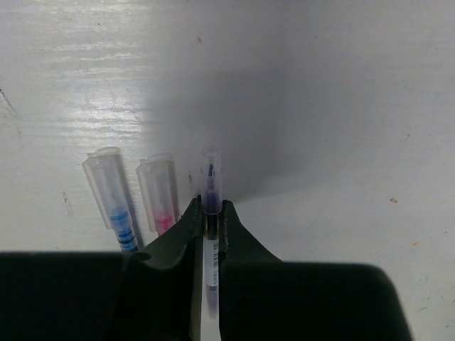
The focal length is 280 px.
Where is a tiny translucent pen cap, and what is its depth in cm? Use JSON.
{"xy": [155, 170], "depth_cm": 13.6}
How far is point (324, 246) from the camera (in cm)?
18.6
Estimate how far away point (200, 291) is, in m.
0.118
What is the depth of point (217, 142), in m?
0.132
